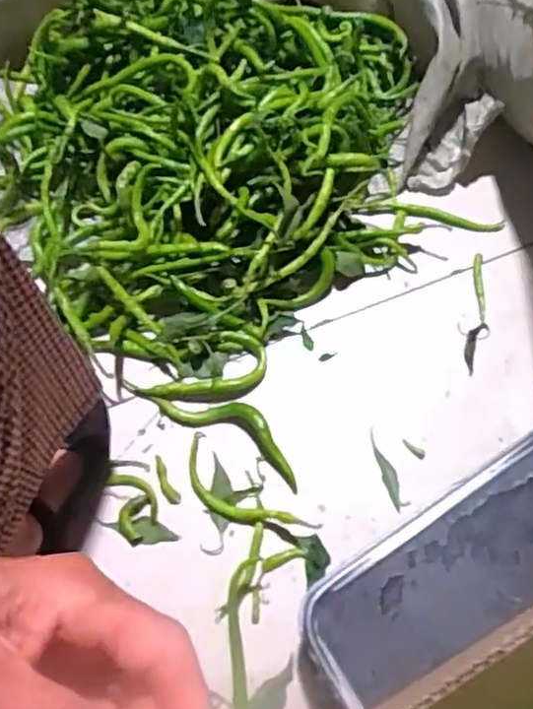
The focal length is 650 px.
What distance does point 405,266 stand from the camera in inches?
30.91

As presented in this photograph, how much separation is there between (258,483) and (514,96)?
0.521m

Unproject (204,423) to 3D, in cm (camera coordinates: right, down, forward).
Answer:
(-6.7, 7.3, 72.1)

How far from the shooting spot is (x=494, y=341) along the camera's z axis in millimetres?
748

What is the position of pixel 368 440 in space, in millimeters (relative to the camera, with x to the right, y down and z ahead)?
(110, 90, 719)

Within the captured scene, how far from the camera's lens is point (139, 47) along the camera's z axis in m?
0.824

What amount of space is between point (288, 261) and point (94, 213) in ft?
0.860

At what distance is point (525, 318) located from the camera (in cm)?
76.4

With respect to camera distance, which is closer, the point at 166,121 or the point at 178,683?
the point at 178,683

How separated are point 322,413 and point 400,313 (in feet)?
0.497

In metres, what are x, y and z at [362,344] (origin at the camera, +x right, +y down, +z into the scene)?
(0.110, -0.014, 0.757)

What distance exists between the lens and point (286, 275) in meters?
0.749

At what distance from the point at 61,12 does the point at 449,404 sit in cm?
69.0

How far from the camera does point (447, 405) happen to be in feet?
2.373

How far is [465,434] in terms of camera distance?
0.710m

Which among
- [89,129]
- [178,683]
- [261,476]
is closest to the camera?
[178,683]

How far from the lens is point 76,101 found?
0.797m

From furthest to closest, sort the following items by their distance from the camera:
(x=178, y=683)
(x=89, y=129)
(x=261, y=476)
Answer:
(x=89, y=129) > (x=261, y=476) > (x=178, y=683)

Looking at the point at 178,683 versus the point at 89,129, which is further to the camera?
the point at 89,129

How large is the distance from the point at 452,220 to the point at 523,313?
0.141 meters

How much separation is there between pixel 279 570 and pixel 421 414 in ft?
0.723

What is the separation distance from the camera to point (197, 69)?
782mm

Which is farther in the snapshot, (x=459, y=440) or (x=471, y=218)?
(x=471, y=218)
